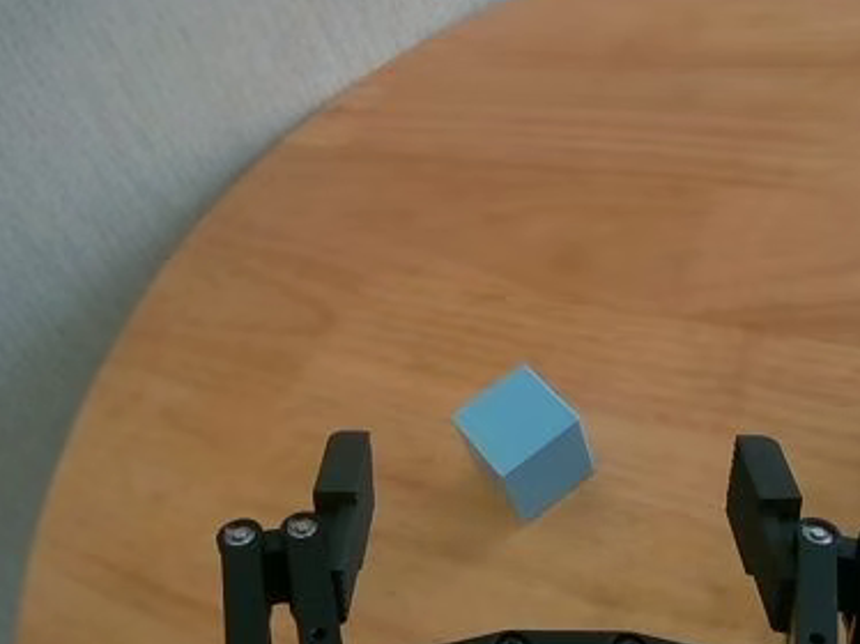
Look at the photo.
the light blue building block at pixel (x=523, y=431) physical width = 3.2 centimetres
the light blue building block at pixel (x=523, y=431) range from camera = 27.8 centimetres
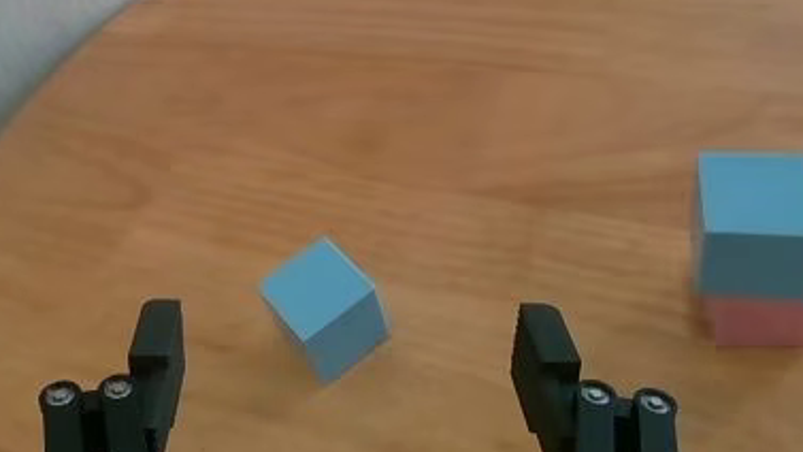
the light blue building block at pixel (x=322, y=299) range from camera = 27.8 centimetres
